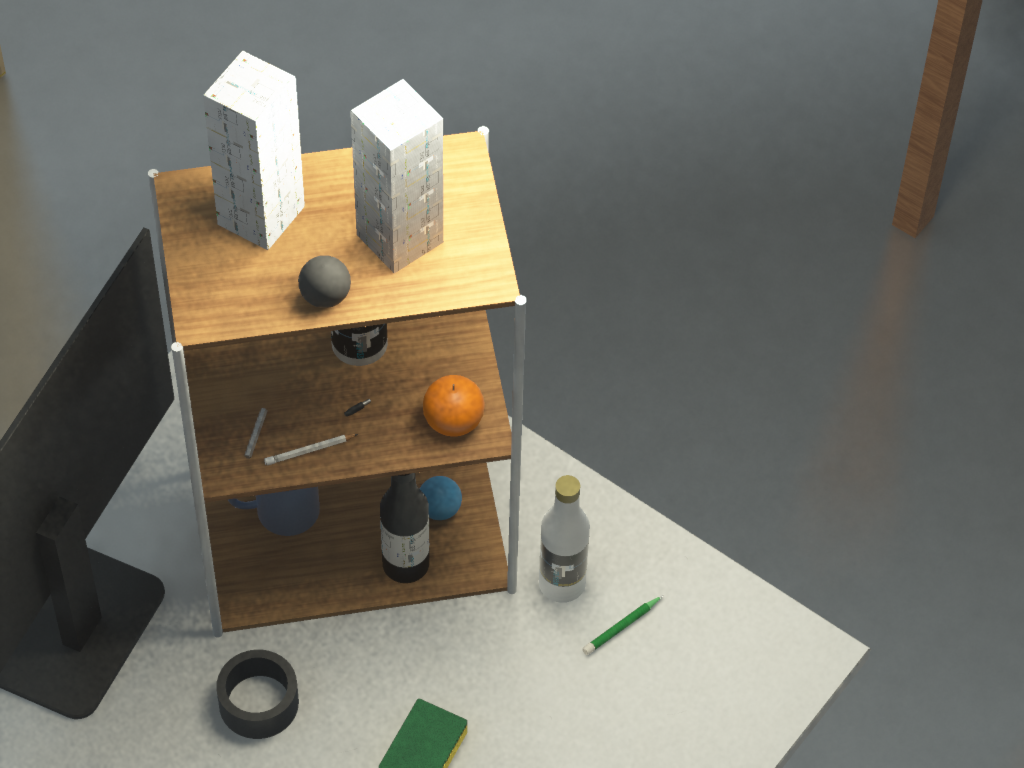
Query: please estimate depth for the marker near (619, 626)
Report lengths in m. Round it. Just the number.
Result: 3.6
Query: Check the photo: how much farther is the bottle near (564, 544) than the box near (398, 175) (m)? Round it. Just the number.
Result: 0.5
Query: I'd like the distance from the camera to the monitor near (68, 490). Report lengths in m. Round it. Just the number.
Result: 3.4
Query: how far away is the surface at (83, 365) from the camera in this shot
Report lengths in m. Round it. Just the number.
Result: 3.3
